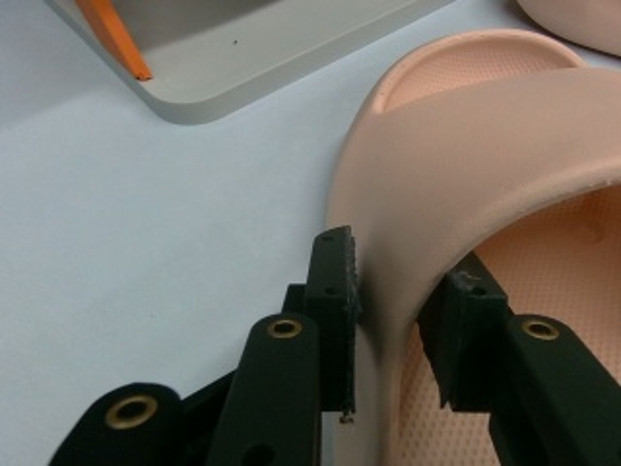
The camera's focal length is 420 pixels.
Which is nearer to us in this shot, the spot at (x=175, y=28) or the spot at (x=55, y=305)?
The spot at (x=55, y=305)
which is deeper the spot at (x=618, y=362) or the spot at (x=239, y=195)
The spot at (x=239, y=195)
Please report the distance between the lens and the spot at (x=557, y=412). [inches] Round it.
Approximately 2 inches
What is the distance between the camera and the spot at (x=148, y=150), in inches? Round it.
Approximately 7 inches
